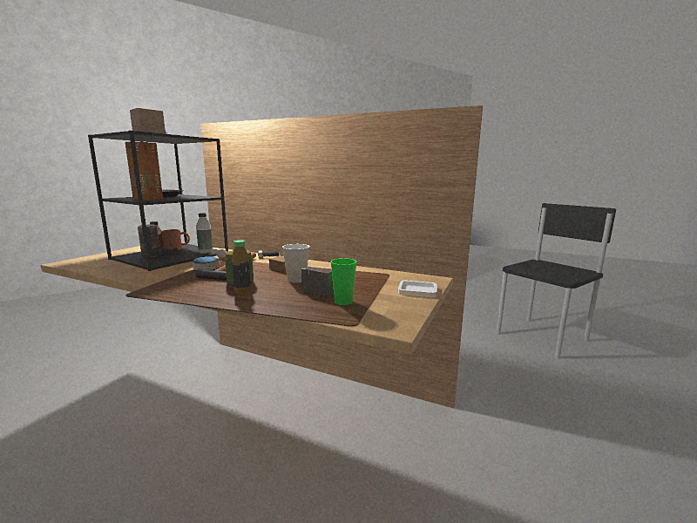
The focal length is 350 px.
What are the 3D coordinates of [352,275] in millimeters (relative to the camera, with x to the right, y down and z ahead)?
(10, 35, 903)

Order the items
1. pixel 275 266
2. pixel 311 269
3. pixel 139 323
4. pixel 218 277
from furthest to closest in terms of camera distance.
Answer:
pixel 139 323 → pixel 275 266 → pixel 218 277 → pixel 311 269

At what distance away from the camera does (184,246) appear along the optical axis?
5.202ft

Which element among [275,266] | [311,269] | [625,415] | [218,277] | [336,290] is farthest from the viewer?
[625,415]

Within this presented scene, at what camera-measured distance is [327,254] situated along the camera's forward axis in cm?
171.9

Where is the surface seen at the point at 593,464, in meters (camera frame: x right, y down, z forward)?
(0.912, 0.753, 1.311)

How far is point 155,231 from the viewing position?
53.76 inches

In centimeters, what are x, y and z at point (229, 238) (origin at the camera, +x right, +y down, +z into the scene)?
(-66.2, -12.9, 196.5)

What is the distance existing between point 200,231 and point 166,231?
0.670ft

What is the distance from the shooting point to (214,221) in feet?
6.511

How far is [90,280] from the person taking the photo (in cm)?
117.5

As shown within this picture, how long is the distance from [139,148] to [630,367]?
2601 mm

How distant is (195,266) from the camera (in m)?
1.209

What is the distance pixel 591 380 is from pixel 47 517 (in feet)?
7.646

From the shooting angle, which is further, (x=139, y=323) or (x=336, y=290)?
(x=139, y=323)

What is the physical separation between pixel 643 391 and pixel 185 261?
7.282 ft

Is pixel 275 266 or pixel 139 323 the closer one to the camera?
pixel 275 266

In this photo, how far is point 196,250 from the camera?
1501mm

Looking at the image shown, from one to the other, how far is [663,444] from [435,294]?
4.161 feet

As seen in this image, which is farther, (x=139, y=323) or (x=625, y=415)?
(x=139, y=323)

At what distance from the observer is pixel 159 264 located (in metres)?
1.274

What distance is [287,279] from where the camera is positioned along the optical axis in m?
1.114

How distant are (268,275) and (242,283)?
0.575ft
